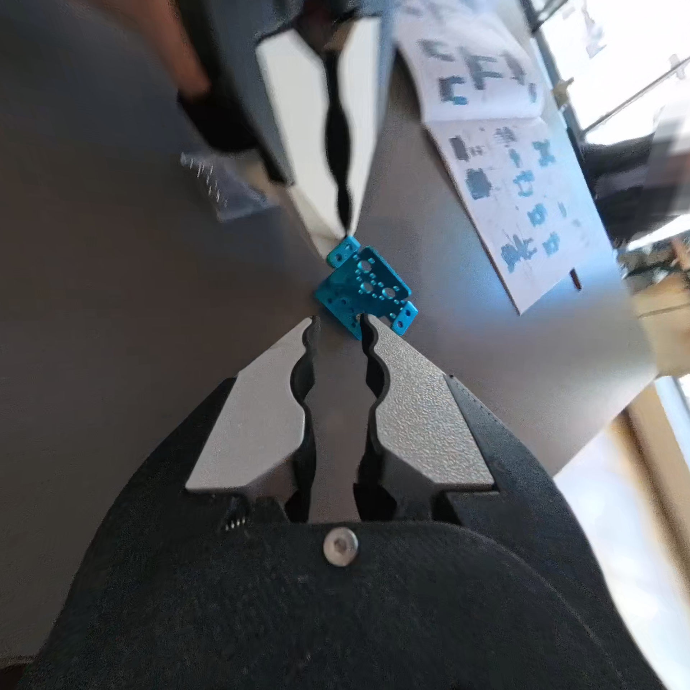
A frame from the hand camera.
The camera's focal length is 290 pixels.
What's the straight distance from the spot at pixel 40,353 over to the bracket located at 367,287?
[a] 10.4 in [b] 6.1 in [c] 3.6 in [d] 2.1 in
b
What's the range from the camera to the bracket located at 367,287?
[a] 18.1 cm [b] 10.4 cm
a
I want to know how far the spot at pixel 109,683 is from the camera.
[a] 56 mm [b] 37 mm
b
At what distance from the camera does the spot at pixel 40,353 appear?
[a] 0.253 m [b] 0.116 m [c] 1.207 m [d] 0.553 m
b
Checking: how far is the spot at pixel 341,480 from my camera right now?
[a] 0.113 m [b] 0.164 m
b
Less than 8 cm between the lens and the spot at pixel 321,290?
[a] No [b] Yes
a
